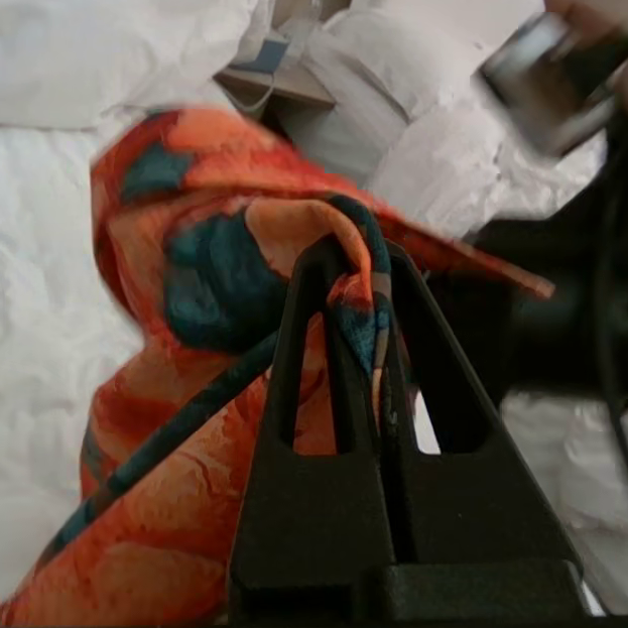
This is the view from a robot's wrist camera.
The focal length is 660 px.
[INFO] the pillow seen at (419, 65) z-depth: 1.46 metres
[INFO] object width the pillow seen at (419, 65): 0.18 metres
